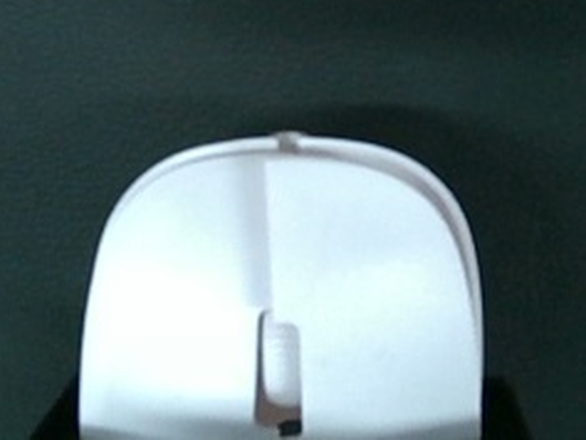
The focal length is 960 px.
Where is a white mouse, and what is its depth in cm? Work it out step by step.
Position in the image: (283, 369)
Opposite edges: (80, 405), (478, 405)
Apparent span = 478 − 80 = 398 px
True span ≈ 5.5 cm
Distance from the camera = focal length × true span ÷ apparent span = 960 × 5.5 ÷ 398 = 13.3 cm
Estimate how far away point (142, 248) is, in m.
0.131
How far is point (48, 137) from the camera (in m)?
0.172
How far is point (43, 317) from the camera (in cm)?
17.9
